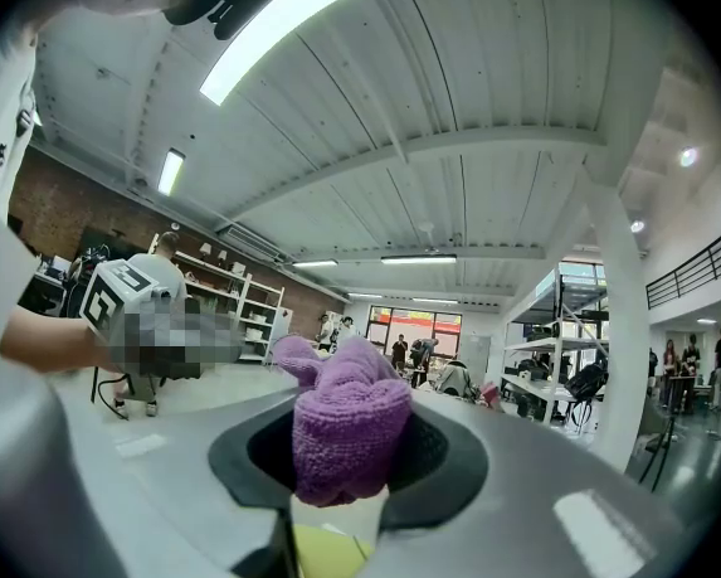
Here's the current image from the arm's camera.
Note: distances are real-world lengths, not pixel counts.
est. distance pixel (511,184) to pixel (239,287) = 4.85 m.
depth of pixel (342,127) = 1.34 m.
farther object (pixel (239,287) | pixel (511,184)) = Pixel (239,287).
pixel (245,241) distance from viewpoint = 3.40 m.
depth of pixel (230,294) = 3.40 m.
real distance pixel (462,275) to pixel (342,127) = 3.53 m.
